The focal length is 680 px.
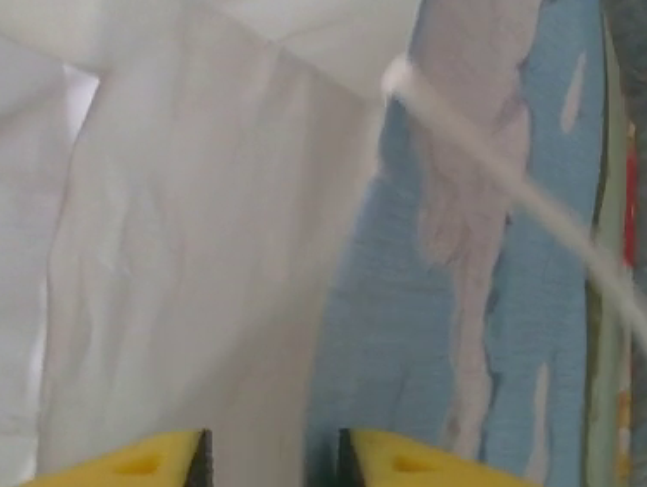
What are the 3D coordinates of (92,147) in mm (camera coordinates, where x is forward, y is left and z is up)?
(189, 67, 28)

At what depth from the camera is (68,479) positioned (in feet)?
0.246

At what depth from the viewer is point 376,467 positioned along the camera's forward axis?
0.262ft

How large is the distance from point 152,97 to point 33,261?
62 mm

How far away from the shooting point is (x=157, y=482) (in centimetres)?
7.5

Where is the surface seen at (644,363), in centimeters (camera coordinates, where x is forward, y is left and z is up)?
(31.1, -14.1, -5.2)

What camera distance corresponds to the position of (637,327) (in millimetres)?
296

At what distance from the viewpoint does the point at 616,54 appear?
0.330m

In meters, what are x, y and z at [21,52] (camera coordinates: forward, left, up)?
(0.167, 0.078, 0.050)

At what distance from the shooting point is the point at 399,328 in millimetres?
100

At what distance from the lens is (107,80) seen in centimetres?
18.9

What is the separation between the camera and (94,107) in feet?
0.616

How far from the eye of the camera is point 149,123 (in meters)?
0.203
